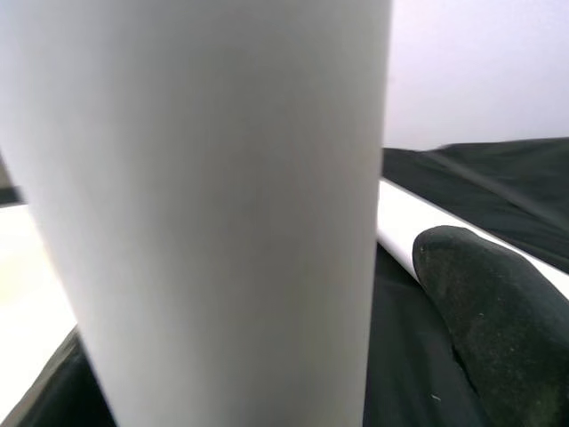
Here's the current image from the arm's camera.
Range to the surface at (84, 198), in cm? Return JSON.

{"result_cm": 4.6}

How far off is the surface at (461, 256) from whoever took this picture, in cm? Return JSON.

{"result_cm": 7.4}

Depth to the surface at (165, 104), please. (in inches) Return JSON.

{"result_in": 1.6}

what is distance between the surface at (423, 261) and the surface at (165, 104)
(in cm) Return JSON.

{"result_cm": 7.0}

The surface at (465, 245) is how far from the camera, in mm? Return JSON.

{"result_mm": 76}

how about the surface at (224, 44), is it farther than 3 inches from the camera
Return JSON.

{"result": false}

